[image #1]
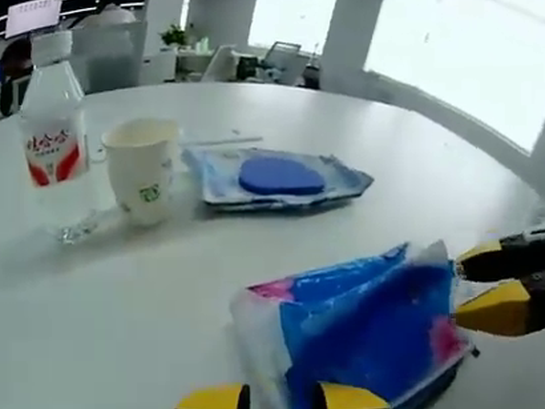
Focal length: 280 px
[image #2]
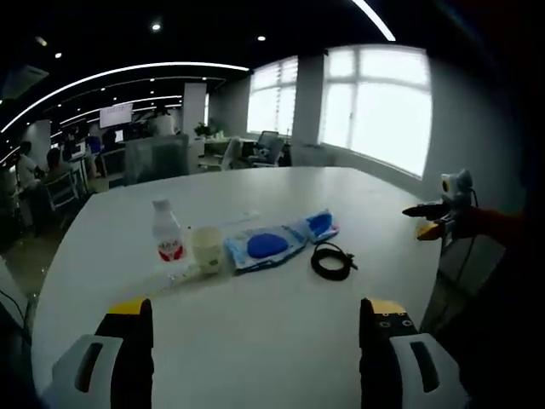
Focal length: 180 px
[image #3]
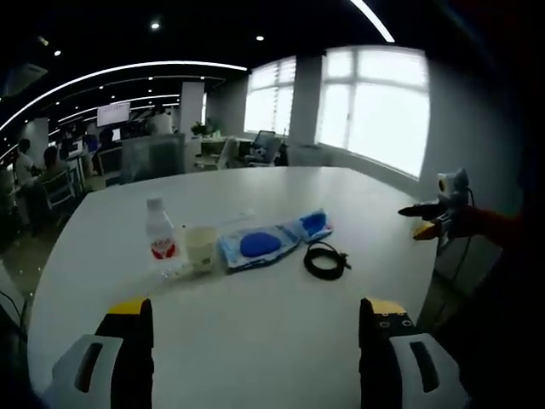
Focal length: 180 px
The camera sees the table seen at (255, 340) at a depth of 23.8 cm.
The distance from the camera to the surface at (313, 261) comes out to 40.4 cm.
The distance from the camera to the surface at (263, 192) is 73.0 cm.
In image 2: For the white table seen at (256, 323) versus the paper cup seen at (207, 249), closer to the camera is the white table.
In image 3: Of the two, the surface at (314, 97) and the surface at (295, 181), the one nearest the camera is the surface at (295, 181).
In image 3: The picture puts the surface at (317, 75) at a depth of 224.6 cm.
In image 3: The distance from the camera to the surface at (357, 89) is 184.9 cm.
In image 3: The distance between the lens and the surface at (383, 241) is 47.6 cm.
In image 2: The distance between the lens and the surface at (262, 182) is 83.7 cm.
